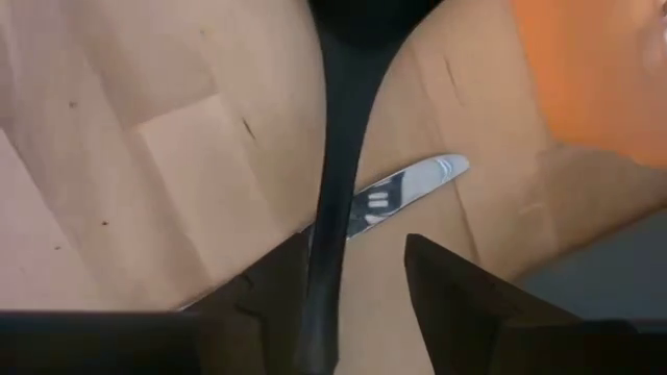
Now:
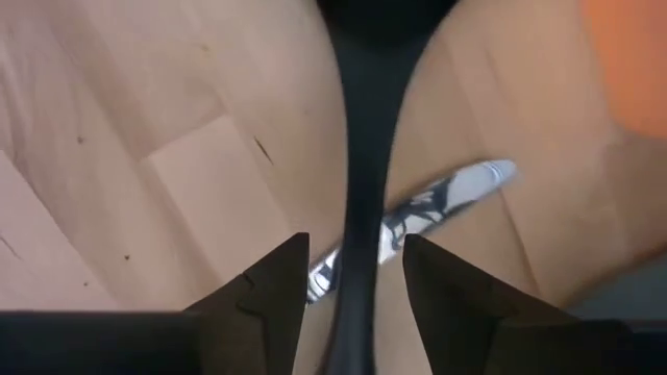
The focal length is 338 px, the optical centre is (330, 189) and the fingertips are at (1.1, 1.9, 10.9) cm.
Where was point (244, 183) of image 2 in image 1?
[227, 160]
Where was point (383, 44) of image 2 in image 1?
[361, 45]
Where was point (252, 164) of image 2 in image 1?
[237, 142]
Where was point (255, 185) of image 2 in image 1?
[238, 163]
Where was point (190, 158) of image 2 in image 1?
[178, 132]
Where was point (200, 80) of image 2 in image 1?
[196, 60]
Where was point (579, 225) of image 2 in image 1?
[518, 219]
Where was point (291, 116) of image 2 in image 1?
[276, 102]
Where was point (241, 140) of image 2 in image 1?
[229, 119]
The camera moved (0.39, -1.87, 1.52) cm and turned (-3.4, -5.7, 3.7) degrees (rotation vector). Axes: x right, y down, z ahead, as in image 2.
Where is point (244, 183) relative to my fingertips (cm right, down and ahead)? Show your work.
In image 1: (227, 160)
Lens distortion: small
Corrected for the turn = (227, 160) rotated by (3.4, 5.7, -3.7) degrees = (260, 146)
Shift in y = 146 − 183 = -37 px
Pixels from centre = 146 − 189 = -43 px
Depth = (focal length × move down − pixels from centre × move ahead) ÷ shift = (338 × (-1.87) − (-43) × 1.52) ÷ (-37) = (-632.06 − (-65.36)) ÷ (-37) = -566.7 ÷ (-37) = 15.3 cm
Right of the camera = (x − centre x) × depth ÷ focal length = (244 − 330) × 15.3 ÷ 338 = -3.9 cm
Down from the camera = (y − centre y) × depth ÷ focal length = (183 − 189) × 15.3 ÷ 338 = -0.3 cm
Offset = (right, down, depth) − fingertips = (-3.9, -0.3, 15.3) − (1.1, 1.9, 10.9) = (-5.0, -2.2, 4.4) cm
Between the fingers? no
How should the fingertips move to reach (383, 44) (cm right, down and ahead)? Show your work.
In image 1: (361, 45)
Lens distortion: small
Corrected for the turn = (361, 45) rotated by (3.4, 5.7, -3.7) degrees = (386, 16)
Shift in y = 16 − 44 = -28 px
Pixels from centre = 16 − 189 = -173 px
Depth = (focal length × move down − pixels from centre × move ahead) ÷ shift = (338 × (-1.87) − (-173) × 1.52) ÷ (-28) = (-632.06 − (-262.96)) ÷ (-28) = -369.1 ÷ (-28) = 13.2 cm
Right of the camera = (x − centre x) × depth ÷ focal length = (383 − 330) × 13.2 ÷ 338 = 2.1 cm
Down from the camera = (y − centre y) × depth ÷ focal length = (44 − 189) × 13.2 ÷ 338 = -5.7 cm
Offset = (right, down, depth) − fingertips = (2.1, -5.7, 13.2) − (1.1, 1.9, 10.9) = (1.0, -7.6, 2.3) cm
Between the fingers? no
